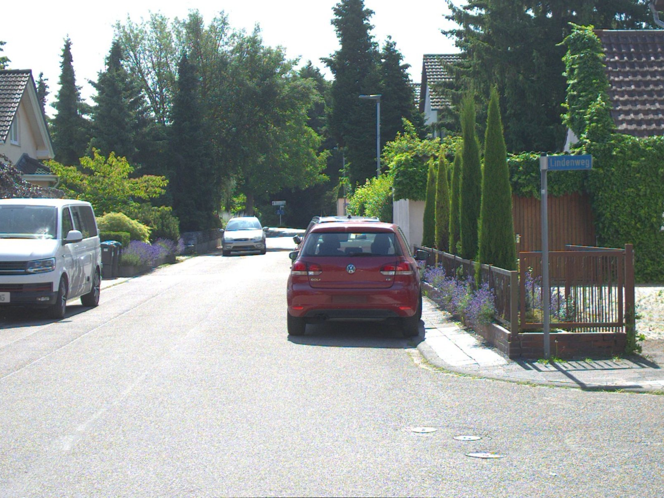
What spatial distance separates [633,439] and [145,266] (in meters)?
29.6

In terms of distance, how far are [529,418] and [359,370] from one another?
372cm

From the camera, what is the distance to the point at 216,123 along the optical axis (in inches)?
2542

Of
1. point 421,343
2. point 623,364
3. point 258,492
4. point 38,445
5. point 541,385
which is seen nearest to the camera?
point 258,492

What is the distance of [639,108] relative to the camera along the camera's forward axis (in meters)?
30.3

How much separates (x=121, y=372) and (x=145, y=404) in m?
2.74

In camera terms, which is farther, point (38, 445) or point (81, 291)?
point (81, 291)

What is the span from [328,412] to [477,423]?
1245mm

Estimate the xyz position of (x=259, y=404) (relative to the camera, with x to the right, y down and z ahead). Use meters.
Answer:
(-0.61, 1.31, 12.02)

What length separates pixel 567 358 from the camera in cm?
1508

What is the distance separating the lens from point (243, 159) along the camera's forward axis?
227 ft

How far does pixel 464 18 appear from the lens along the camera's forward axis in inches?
2617

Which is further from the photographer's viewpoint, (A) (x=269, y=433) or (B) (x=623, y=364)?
(B) (x=623, y=364)

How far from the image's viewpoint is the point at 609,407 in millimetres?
11806

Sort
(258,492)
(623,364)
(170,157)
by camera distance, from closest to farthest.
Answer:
(258,492)
(623,364)
(170,157)

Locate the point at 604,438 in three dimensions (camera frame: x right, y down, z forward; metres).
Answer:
(1.91, 1.32, 10.02)

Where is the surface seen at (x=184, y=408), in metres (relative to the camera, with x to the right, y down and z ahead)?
(-1.21, 1.30, 11.64)

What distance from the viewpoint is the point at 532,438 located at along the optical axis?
10166mm

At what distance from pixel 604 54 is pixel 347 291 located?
1535cm

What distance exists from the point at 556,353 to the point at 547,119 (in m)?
41.5

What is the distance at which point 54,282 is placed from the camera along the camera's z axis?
2206 cm

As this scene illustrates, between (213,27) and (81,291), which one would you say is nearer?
(81,291)

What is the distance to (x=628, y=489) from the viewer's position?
8.12 m
